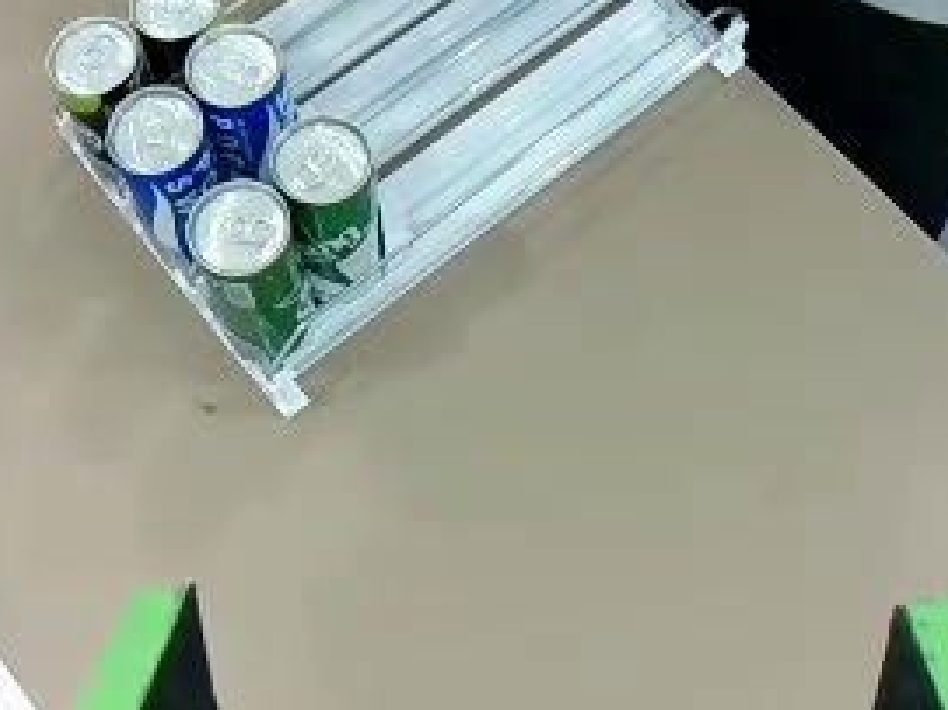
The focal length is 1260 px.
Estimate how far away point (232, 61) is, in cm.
64.3
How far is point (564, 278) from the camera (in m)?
0.755
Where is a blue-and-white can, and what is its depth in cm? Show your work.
Pixel: (232, 68)
Opposite edges: (206, 114), (285, 86)
Apparent span = √((285 - 206)² + (114 - 86)²) = 84 px
True span ≈ 4.4 cm
Depth = focal length · true span / apparent span = 1260 · 4.4 / 84 = 66.0 cm
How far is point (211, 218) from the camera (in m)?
0.608
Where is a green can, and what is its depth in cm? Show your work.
Pixel: (239, 225)
Opposite edges: (208, 283), (297, 254)
Apparent span = √((297 - 208)² + (283 - 254)²) = 94 px
True span ≈ 4.7 cm
Depth = focal length · true span / apparent span = 1260 · 4.7 / 94 = 63.0 cm
